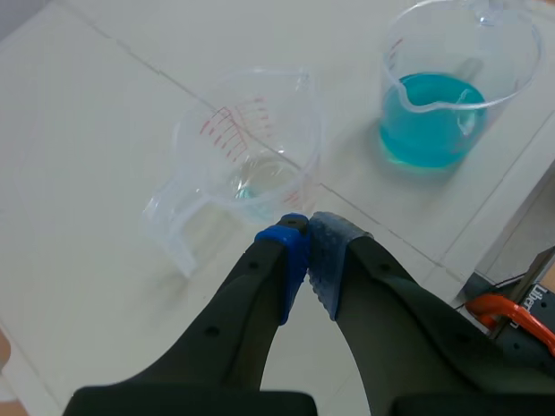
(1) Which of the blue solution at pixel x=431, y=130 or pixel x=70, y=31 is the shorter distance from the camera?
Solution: blue solution at pixel x=431, y=130
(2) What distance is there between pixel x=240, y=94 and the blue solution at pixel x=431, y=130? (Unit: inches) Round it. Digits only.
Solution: 5
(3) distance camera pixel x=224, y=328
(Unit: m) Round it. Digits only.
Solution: 0.06
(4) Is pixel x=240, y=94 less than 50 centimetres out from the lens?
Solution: yep
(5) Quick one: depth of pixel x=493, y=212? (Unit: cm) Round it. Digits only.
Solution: 26
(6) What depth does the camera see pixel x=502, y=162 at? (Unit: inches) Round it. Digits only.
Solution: 11
